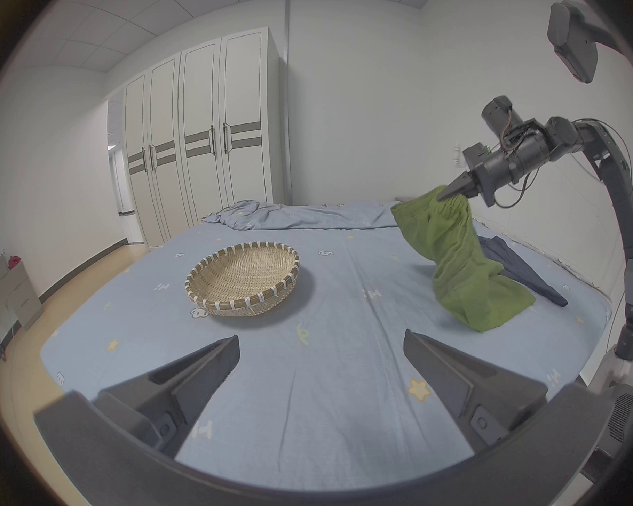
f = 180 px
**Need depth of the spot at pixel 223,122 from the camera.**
1.090 meters.

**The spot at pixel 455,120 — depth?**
1.075 meters.

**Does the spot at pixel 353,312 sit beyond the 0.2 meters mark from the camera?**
Yes.

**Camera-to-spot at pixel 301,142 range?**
1.614 meters.

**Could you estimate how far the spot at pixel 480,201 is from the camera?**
0.971 meters.

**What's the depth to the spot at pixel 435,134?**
1.434 meters.

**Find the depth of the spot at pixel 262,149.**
1.201 meters.

